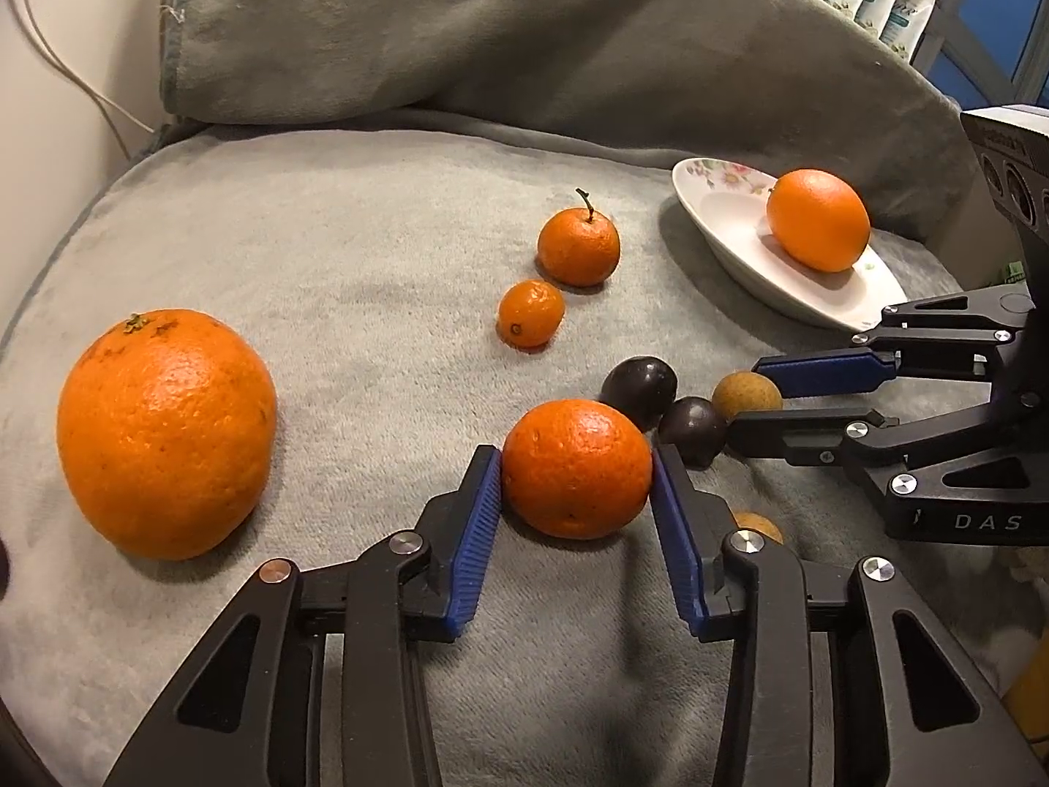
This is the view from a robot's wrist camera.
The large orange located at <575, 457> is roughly 38 millimetres across.
